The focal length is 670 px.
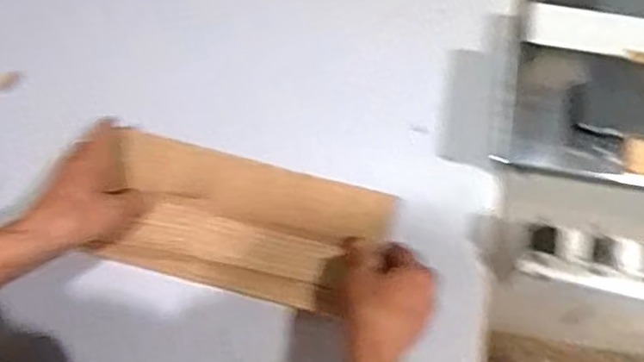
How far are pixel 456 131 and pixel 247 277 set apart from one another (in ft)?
0.89

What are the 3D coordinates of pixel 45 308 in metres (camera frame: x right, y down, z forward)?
(-0.270, 0.124, 0.653)

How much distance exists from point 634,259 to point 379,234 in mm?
229

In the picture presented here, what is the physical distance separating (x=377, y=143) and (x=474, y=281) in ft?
0.67

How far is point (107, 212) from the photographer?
0.60 metres

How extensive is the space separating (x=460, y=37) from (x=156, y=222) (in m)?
0.41

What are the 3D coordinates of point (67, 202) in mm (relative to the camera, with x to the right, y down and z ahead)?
(-221, 18, 581)

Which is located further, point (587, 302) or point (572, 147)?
point (587, 302)

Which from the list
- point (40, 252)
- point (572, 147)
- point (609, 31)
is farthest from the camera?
point (609, 31)

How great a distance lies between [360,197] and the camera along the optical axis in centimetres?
66.5

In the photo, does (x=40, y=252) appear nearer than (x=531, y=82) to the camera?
Yes

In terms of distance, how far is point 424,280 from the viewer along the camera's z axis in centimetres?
57.8

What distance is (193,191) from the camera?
670 millimetres

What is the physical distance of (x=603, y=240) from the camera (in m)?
0.60

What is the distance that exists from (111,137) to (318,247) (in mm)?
244

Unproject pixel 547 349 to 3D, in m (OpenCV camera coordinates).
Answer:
(0.524, 0.392, 1.559)

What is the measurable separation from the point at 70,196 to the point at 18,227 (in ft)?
0.16

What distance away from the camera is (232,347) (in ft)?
2.14

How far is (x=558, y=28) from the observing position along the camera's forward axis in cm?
68.9

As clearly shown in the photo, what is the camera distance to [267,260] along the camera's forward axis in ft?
2.13

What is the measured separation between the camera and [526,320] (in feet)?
4.10

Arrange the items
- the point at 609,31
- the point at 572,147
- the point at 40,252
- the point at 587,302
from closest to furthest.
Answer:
the point at 40,252
the point at 572,147
the point at 609,31
the point at 587,302

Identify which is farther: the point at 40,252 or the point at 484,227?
the point at 484,227
